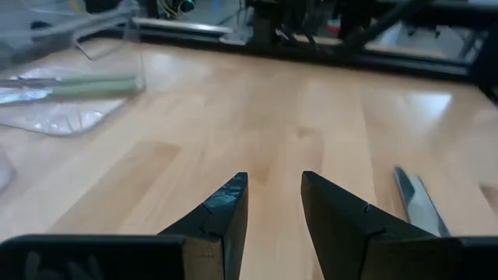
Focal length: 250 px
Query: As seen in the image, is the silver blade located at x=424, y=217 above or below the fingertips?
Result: Below.
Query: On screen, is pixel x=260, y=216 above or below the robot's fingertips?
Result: Below.
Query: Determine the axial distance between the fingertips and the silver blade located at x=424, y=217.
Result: 71 mm.
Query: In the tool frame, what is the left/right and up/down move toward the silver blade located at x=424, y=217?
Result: Right by 128 mm and down by 69 mm.
